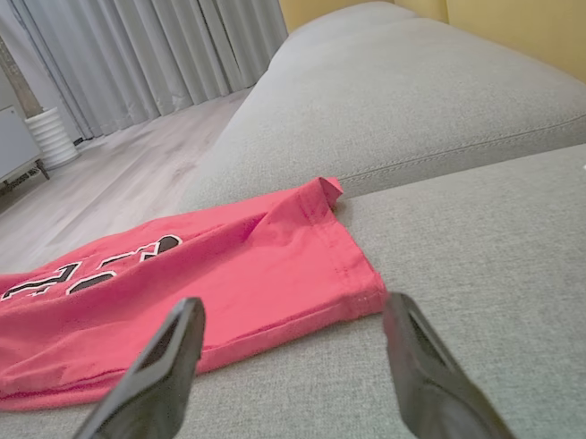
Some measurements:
[request] What depth would a depth sensor at the camera report for point column 225, row 25? Report lengths in cm. A rough figure will do. Don't use digits.
[reply] Three hundred forty-six centimetres
[request] In this photo, does point column 272, row 390 lie less than 8 centimetres from the point the shot was taken from? Answer yes or no.
[reply] No
[request] Is the jersey located at column 116, row 293 more distant from the camera than 10 centimetres? Answer yes or no.
[reply] Yes
[request] How far does the camera sit from point column 186, row 127? Report lengths in cm. A rough figure will do. Don't use digits.
[reply] Two hundred ninety-nine centimetres
[request] What depth would a depth sensor at the camera report for point column 571, row 163? Report lengths in cm. A rough figure will do. Don't use digits.
[reply] Thirty centimetres
[request] Report the point-to-point distance between point column 186, row 127 and the jersey located at column 116, row 293. Report lengths in cm. A rough figure will do. Don't use digits.
[reply] Two hundred eighty-five centimetres
[request] Give me the depth of point column 352, row 123. Report lengths in cm. A rough figure will do. Don't use digits.
[reply] Fifty-eight centimetres
